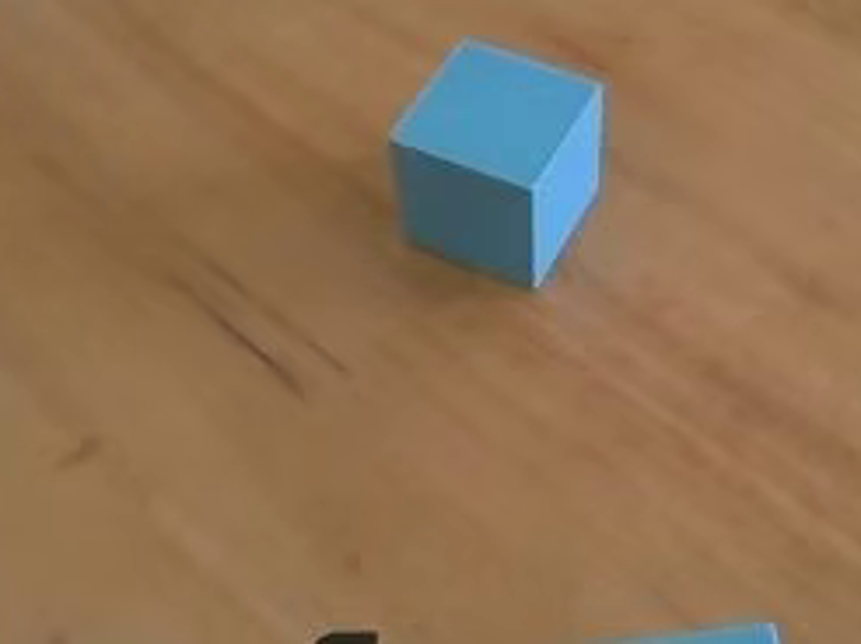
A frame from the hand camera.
The span of the top blue block located at (495, 113) from edge to edge is 0.029 metres.
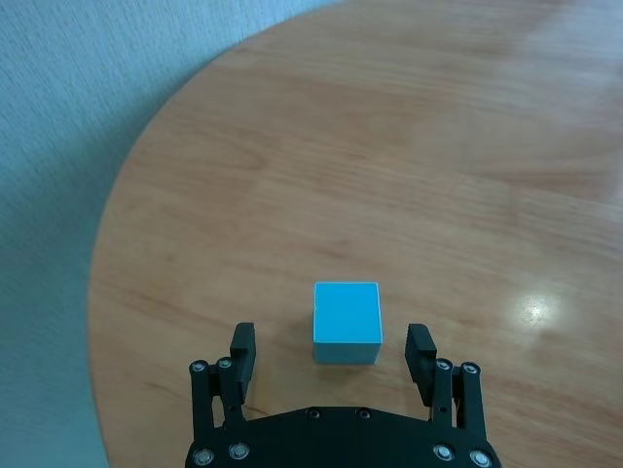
The span of the cube located at (347, 307) from edge to edge is 0.030 metres.
